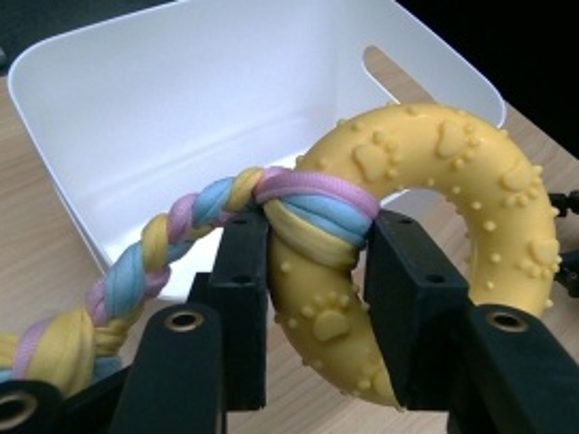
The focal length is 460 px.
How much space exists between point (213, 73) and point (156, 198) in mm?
110

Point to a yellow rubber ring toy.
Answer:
(450, 194)

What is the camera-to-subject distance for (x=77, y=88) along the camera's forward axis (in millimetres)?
280

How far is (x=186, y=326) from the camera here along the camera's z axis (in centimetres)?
6.9

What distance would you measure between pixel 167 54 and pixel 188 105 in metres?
0.053

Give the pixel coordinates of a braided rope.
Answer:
(160, 247)

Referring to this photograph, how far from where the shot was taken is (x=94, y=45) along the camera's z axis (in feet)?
0.879

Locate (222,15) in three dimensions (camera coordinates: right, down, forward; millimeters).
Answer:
(-46, -138, 316)

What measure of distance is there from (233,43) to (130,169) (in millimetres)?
125

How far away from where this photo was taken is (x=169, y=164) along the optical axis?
38.3cm

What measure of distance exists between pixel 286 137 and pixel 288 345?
0.193 meters

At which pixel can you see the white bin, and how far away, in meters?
(141, 103), 0.323 meters

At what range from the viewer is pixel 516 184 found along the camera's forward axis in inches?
3.74

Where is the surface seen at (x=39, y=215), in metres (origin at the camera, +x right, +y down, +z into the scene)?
(-0.195, -0.001, 0.352)

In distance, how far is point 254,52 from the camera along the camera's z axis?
0.362 m

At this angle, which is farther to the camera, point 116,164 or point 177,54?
point 116,164

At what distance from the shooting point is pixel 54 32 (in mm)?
1339

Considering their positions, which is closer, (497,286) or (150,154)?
(497,286)

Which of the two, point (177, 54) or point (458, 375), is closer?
point (458, 375)

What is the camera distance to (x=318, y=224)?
9.4 centimetres
